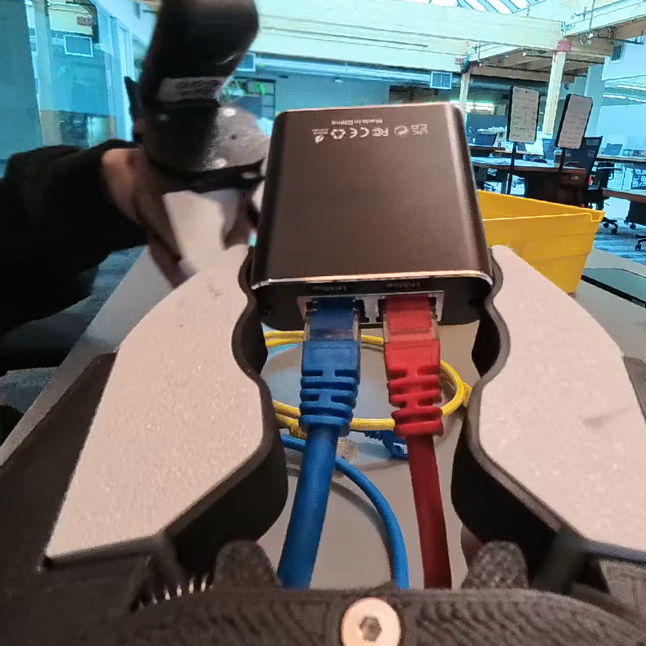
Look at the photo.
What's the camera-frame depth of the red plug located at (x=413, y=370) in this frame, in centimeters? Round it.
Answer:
10 cm
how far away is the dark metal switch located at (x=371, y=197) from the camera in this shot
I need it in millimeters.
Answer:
113 mm
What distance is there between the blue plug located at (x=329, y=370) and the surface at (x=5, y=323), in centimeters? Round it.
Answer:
42 cm
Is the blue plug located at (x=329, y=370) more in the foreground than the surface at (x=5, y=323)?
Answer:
yes
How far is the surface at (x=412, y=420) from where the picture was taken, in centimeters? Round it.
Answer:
10 cm
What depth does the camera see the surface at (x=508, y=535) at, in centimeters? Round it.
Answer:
7 cm
